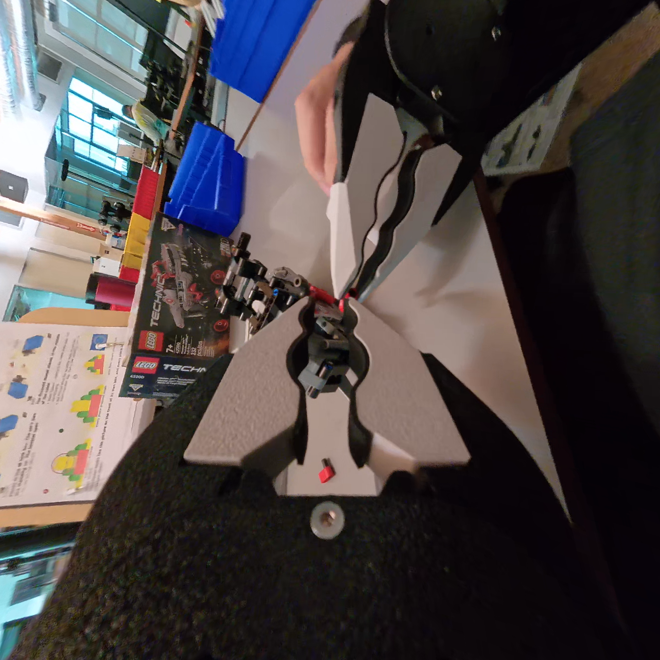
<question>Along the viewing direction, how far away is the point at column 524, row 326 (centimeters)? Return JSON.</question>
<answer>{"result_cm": 15.8}</answer>
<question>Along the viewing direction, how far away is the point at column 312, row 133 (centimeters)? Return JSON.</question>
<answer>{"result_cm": 16.3}</answer>
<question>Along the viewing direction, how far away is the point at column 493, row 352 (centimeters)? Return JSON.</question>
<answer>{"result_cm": 16.3}</answer>
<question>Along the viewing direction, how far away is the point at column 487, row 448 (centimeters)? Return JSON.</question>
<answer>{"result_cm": 6.7}</answer>
